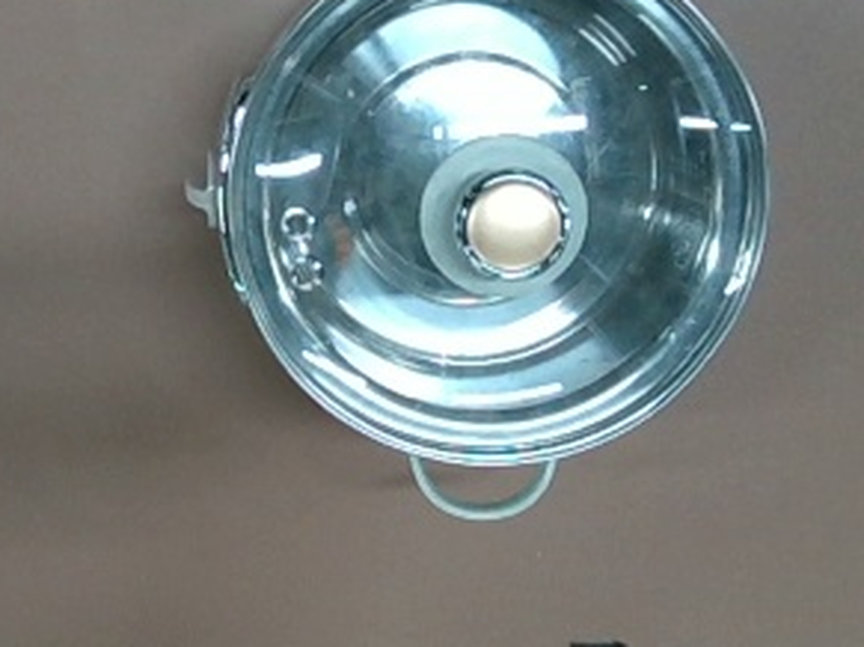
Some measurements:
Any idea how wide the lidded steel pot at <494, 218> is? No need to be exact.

24 centimetres

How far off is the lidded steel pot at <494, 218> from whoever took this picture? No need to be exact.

46 centimetres

